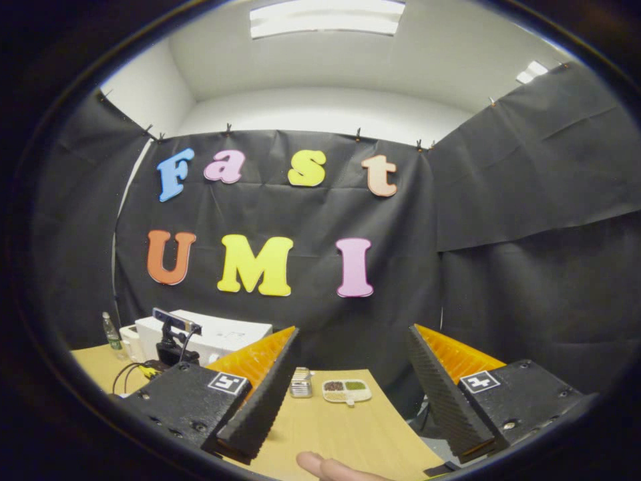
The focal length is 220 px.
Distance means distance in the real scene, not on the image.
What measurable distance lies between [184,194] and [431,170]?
1385mm

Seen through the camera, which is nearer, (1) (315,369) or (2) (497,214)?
(2) (497,214)

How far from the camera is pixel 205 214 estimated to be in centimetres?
98.1

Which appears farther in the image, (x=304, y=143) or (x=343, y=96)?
(x=343, y=96)

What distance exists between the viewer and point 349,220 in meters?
1.01

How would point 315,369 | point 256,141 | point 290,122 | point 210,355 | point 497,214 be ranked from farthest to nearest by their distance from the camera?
point 290,122 > point 256,141 > point 315,369 > point 497,214 > point 210,355

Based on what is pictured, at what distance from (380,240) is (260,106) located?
4.979ft

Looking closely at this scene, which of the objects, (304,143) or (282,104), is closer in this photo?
(304,143)

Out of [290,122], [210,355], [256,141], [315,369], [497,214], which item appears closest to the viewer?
[210,355]

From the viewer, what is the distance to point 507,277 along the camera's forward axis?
0.52 meters

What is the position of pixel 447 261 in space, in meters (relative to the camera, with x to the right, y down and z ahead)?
(0.596, 0.112, 0.876)

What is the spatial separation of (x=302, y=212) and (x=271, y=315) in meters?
0.57

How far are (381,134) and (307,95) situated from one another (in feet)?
2.68

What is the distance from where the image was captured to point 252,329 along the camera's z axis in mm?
675

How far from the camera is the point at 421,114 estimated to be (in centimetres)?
143.3

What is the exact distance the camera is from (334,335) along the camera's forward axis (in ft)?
2.94

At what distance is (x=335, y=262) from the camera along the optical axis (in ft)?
3.15

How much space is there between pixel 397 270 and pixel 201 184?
1.14 metres

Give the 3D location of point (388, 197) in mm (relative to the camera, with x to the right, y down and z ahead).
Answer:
(344, -254, 1039)

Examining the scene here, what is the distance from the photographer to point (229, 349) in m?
0.44

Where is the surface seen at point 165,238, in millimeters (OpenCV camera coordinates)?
(-831, -16, 917)

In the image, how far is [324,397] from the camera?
51.4 cm

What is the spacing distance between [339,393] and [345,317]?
1.365 feet
